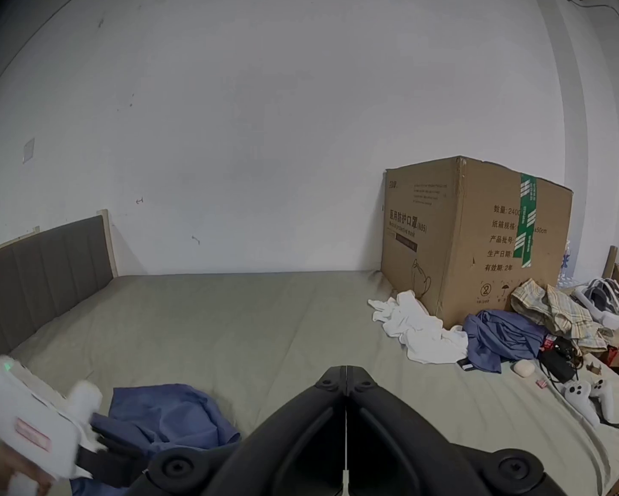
- the shirt at <166, 416> distance from lens (meters): 0.310
- spatial distance the surface at <480, 145> to the surface at <163, 293> (meters): 1.709
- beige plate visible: no
- less depth (the surface at <336, 296> vs the surface at <404, 140>): surface at <336, 296>
